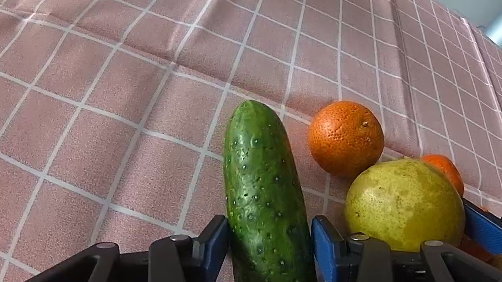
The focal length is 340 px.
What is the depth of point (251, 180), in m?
0.14
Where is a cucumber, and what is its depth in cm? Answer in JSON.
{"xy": [275, 277], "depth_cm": 12.2}
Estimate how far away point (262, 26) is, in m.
0.26
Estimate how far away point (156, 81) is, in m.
0.20
